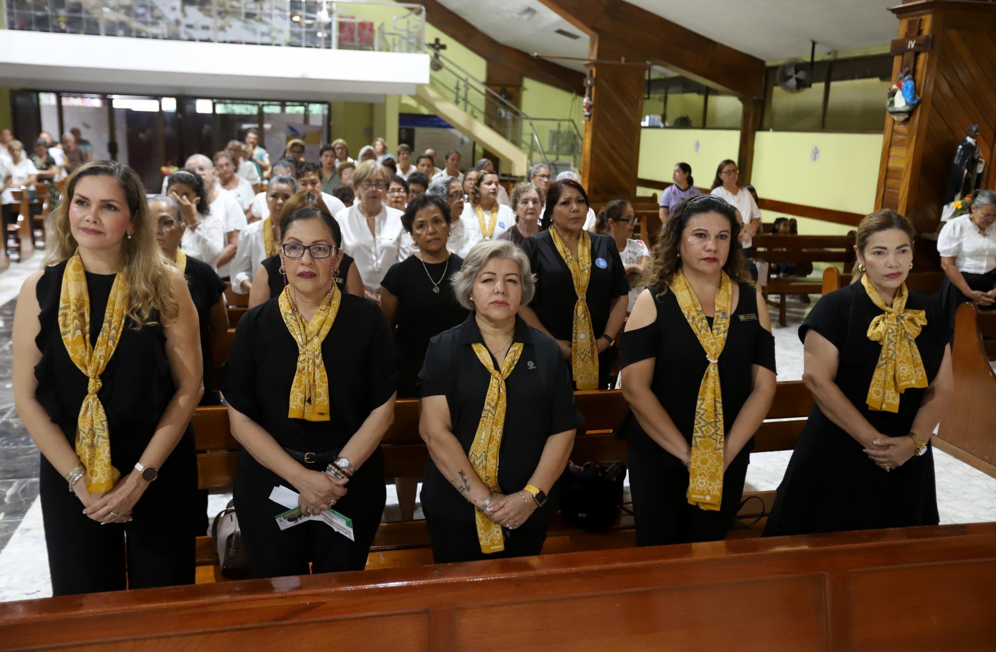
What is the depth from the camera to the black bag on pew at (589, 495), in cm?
315.0
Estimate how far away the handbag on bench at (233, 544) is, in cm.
272.1
